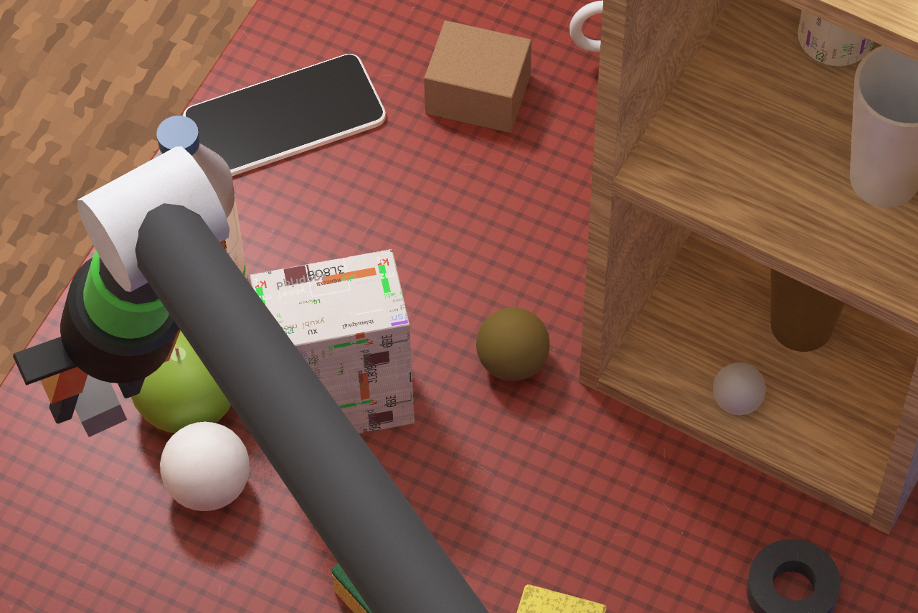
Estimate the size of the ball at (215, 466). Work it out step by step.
Physical span: about 6.6 cm
Edge pixels: (160, 466), (249, 466)
Apparent span = 249 - 160 = 89 px
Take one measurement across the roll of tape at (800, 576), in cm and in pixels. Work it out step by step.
Physical span: about 6.7 cm
Edge pixels: (748, 576), (839, 576)
Apparent span = 839 - 748 = 91 px
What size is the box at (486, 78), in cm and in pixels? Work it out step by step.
Physical span: about 8.1 cm
Edge pixels: (429, 65), (525, 87)
Apparent span = sqrt((525 - 429)^2 + (87 - 65)^2) = 98 px
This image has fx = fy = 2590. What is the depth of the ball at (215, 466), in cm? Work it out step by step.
Distance from the camera = focal length * physical span / apparent span = 2590 * 6.6 / 89 = 192.1 cm
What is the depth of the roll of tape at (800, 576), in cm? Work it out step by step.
Distance from the camera = focal length * physical span / apparent span = 2590 * 6.7 / 91 = 190.7 cm
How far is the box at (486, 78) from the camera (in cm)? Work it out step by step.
Distance from the camera = focal length * physical span / apparent span = 2590 * 8.1 / 98 = 214.1 cm
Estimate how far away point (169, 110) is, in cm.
311.2
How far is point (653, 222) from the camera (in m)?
1.924
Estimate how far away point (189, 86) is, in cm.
313.0
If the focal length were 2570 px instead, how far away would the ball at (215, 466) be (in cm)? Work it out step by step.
Distance from the camera = focal length * physical span / apparent span = 2570 * 6.6 / 89 = 190.6 cm
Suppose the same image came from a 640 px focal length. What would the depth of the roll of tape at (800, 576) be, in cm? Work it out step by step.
Distance from the camera = focal length * physical span / apparent span = 640 * 6.7 / 91 = 47.1 cm
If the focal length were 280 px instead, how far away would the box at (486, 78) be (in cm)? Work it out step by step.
Distance from the camera = focal length * physical span / apparent span = 280 * 8.1 / 98 = 23.1 cm
